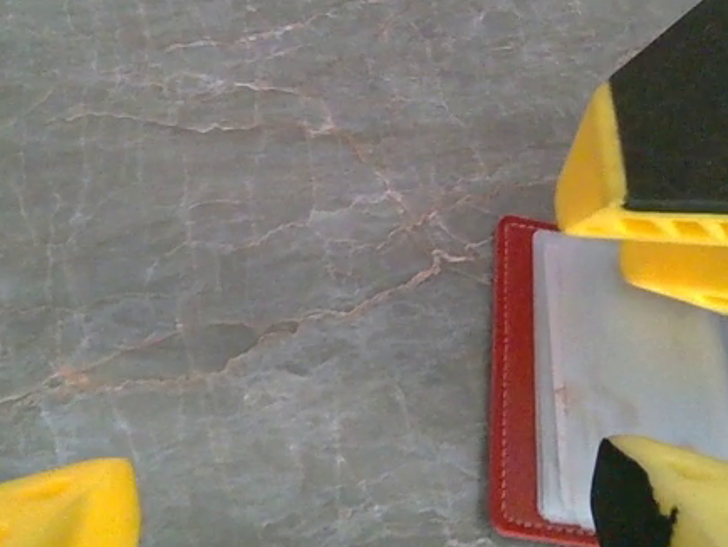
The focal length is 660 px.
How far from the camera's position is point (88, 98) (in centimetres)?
24.4

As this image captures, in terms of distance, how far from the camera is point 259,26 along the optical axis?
267mm

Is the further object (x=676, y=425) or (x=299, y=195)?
(x=299, y=195)

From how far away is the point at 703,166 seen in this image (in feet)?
0.450

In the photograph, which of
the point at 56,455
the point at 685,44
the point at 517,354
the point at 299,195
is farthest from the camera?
the point at 299,195

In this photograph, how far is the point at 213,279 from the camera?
218 mm

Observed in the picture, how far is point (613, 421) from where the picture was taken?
200 millimetres

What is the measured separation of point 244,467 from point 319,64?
156 millimetres

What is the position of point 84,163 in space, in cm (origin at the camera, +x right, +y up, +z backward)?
(-10.0, 3.9, -23.2)

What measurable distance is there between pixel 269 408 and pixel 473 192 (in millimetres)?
107

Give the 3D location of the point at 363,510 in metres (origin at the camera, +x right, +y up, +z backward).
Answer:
(0.000, -0.068, -0.193)

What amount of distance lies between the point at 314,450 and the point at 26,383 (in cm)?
8.9

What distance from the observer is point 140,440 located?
0.640ft

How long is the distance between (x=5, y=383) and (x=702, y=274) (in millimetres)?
210

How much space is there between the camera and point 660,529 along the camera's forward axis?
0.250 feet

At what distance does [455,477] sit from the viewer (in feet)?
0.655

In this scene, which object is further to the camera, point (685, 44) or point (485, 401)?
point (485, 401)

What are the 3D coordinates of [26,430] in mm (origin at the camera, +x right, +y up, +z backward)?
(-98, -46, -193)

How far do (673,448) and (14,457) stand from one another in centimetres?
17.6

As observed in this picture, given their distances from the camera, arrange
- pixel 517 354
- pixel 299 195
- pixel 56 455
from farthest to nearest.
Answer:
1. pixel 299 195
2. pixel 517 354
3. pixel 56 455

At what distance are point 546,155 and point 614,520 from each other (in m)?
0.185

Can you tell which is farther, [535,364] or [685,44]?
[535,364]

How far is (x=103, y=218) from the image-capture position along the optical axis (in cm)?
22.3
